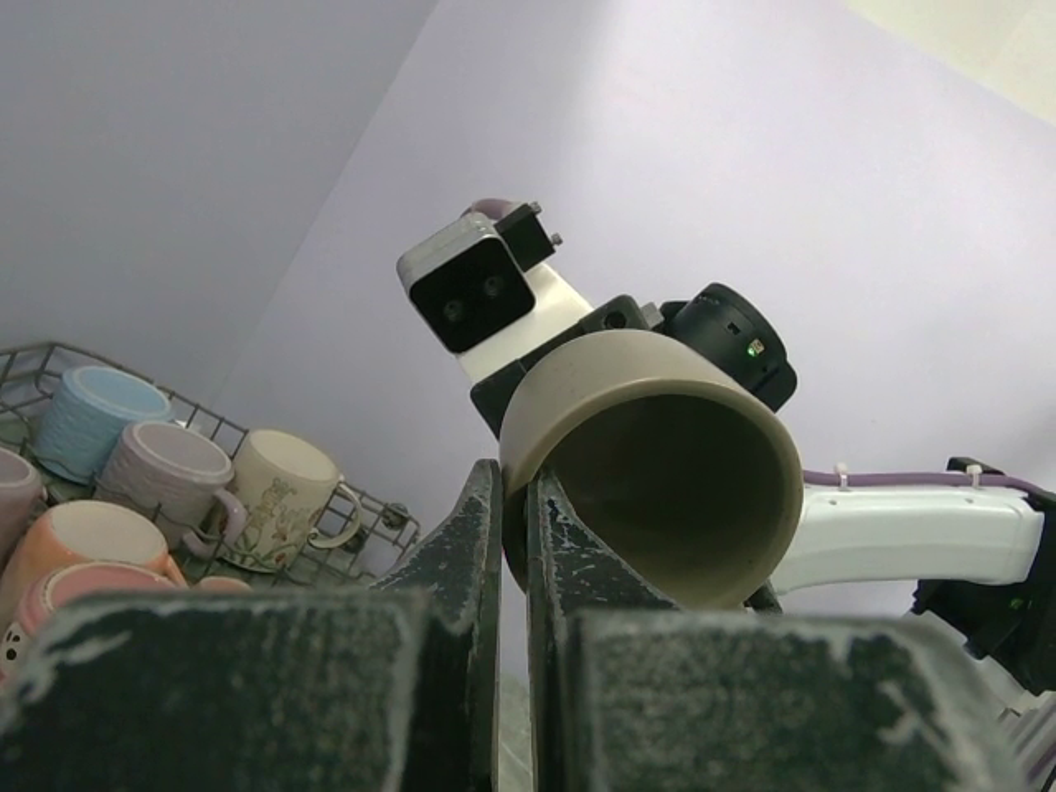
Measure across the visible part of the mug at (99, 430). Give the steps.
Physical size ≈ 11.8 cm
Endpoints: (75, 482), (127, 373)
Apparent size = √((127 − 75)² + (482 − 373)²) = 121 px
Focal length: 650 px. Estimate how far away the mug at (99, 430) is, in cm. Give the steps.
Distance = focal length × physical size ÷ apparent size = 650 × 11.8 ÷ 121 = 63.4 cm
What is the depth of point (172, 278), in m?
0.724
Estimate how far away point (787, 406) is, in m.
0.747
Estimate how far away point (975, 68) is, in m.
0.713
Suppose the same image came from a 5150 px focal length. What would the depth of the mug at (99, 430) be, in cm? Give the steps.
Distance = focal length × physical size ÷ apparent size = 5150 × 11.8 ÷ 121 = 502.2 cm
